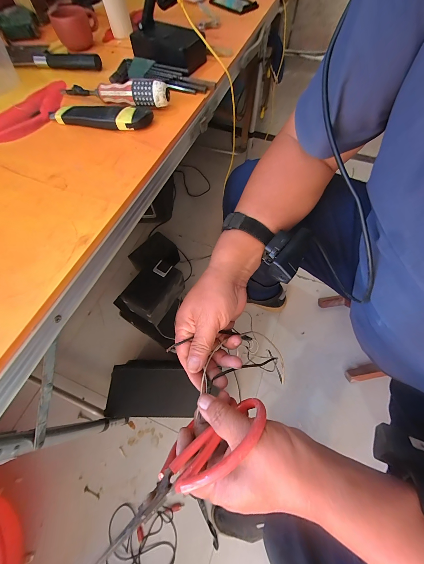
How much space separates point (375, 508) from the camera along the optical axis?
16.2cm

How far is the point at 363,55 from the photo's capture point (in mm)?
174

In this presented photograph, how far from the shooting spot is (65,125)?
1.087ft

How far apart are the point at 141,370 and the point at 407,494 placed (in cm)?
52.3

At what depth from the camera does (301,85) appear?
4.576 feet

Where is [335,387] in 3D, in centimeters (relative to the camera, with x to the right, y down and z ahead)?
(36.3, 31.3, 65.8)

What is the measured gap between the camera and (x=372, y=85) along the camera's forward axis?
0.186 m

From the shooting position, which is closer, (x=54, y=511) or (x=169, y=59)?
(x=169, y=59)

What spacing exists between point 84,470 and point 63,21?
956 mm

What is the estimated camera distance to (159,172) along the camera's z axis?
1.034 feet

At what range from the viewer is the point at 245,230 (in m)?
0.273

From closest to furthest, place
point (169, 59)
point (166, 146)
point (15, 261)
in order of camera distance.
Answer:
1. point (15, 261)
2. point (166, 146)
3. point (169, 59)

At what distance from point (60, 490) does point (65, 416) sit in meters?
0.160

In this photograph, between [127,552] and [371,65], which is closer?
[371,65]

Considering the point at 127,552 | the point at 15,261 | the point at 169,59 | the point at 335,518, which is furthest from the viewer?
the point at 127,552

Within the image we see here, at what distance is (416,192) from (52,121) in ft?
1.508

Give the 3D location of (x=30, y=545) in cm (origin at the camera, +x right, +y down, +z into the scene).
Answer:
(-40.7, 59.2, 50.0)

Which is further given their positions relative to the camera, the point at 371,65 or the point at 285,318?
the point at 285,318

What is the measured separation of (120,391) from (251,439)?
47.3 cm

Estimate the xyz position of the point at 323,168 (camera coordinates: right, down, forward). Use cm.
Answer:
(14.6, -14.8, 29.0)

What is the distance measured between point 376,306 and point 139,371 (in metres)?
0.530

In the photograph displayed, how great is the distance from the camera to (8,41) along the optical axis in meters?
0.443

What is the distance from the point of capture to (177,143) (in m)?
0.334
